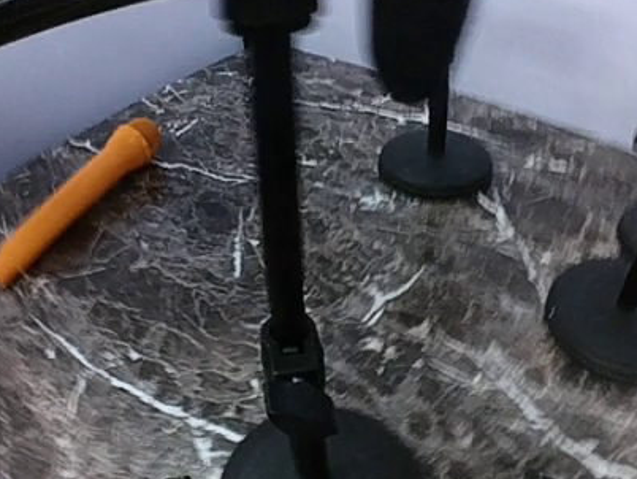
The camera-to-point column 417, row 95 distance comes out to 10.2 cm.
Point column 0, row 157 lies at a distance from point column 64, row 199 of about 22.3 cm.
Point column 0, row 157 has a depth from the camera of 60.7 cm.
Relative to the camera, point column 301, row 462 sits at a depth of 23.4 cm.
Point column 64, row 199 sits 47.3 cm from the camera.
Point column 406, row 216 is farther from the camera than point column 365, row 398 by 13.3 cm.
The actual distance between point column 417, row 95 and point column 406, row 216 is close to 36.3 cm.
